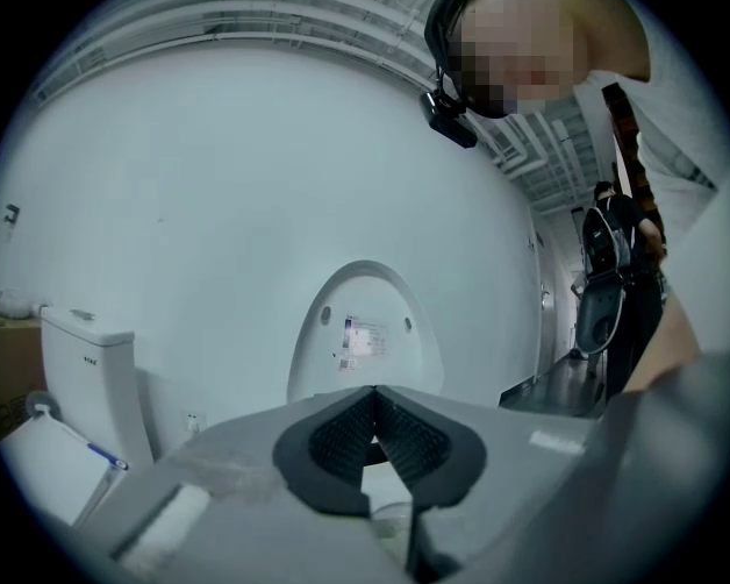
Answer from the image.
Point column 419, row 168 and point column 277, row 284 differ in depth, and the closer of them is point column 277, row 284.
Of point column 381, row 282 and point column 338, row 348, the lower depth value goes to point column 338, row 348.
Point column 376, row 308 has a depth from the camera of 51.2 centimetres.
